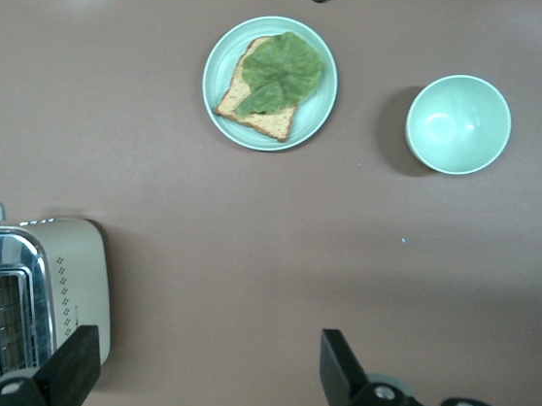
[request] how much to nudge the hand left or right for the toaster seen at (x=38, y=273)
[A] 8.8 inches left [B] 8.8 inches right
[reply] A
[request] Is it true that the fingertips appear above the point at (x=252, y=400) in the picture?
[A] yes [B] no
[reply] A
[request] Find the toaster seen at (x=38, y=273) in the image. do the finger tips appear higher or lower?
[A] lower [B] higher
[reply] A
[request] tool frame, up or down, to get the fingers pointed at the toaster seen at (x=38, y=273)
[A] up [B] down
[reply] B
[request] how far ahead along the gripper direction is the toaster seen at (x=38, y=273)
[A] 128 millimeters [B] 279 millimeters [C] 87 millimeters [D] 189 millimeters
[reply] B
